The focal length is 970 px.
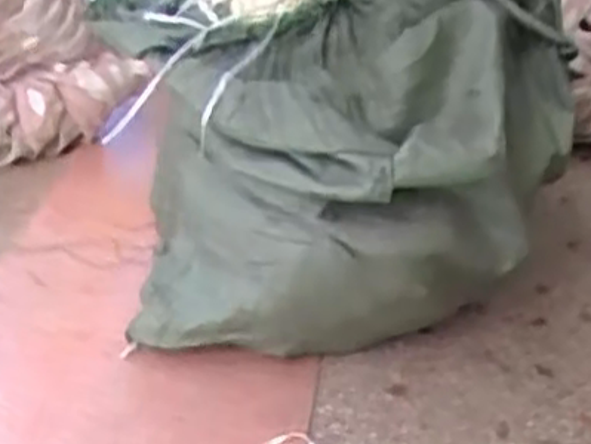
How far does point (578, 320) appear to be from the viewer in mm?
1508

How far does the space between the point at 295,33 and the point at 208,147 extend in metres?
0.196

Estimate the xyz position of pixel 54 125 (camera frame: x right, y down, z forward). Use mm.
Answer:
(-434, -174, 1774)

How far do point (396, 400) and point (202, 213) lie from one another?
0.372 metres

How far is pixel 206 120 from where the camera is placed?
1.240 metres

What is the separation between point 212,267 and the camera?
1352mm

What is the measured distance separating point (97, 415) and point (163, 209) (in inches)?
13.11

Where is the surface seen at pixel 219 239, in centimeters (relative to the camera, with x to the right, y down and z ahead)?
(-10.3, 2.4, 132.5)

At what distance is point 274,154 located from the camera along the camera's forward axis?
4.100 feet

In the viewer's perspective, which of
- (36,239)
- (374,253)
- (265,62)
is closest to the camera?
(374,253)

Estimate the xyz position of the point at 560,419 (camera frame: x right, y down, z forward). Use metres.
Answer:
(0.355, 0.264, 1.277)

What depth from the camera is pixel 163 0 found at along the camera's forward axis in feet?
4.903

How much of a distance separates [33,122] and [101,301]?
1.500 feet

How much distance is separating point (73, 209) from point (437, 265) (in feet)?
2.269

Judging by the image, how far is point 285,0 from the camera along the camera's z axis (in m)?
1.393

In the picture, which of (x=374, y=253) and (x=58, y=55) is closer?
(x=374, y=253)

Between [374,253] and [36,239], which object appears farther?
[36,239]

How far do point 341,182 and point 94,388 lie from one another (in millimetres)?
427

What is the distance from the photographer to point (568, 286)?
158.8 cm

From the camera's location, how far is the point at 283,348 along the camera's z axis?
4.429 feet

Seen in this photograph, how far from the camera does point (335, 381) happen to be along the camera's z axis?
1.337 m

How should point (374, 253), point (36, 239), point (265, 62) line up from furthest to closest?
1. point (36, 239)
2. point (265, 62)
3. point (374, 253)

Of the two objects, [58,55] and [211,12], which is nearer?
[211,12]
